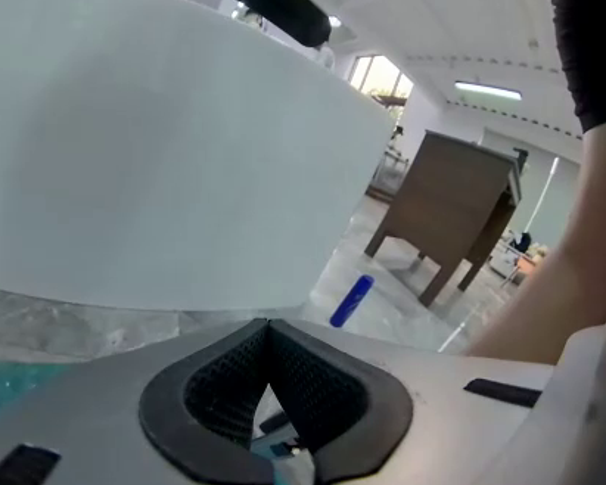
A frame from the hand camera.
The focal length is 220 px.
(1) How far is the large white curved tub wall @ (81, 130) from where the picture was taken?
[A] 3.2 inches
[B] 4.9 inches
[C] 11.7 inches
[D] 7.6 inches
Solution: D
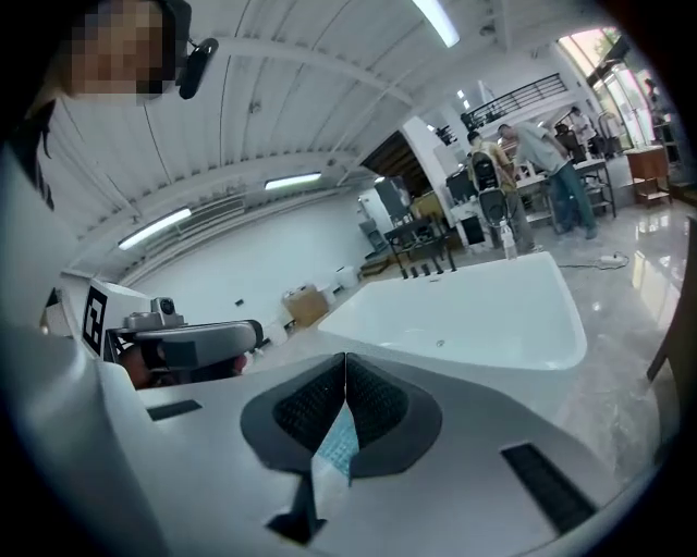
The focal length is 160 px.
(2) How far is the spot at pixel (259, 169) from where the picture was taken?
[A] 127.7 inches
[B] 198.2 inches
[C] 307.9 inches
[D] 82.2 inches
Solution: D
